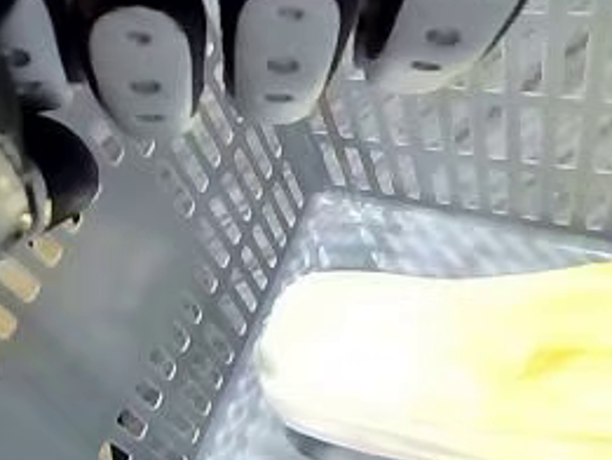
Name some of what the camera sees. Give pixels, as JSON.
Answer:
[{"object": "yellow leafy vegetable", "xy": [575, 411]}]

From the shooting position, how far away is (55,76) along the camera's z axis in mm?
89

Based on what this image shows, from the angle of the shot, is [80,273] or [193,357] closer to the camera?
[80,273]

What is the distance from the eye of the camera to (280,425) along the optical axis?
32.0 centimetres

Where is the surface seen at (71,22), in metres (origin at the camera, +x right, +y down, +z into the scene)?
(-0.030, -0.027, 0.085)

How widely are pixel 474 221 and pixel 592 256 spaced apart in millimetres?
50

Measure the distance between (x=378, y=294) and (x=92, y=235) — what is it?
0.400ft

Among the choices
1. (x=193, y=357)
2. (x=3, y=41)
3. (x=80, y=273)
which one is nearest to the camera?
(x=3, y=41)

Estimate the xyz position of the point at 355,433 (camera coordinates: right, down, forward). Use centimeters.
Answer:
(1.6, 7.5, 28.6)

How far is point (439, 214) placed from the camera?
0.359 meters

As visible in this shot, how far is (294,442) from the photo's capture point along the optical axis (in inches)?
12.44

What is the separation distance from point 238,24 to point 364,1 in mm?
18

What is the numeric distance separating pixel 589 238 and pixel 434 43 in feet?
0.831

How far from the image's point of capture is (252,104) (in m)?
0.104

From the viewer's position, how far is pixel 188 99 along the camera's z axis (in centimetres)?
10.0

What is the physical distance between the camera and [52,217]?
10.6 cm

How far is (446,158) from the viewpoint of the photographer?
329 mm

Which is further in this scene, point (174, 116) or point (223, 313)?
point (223, 313)
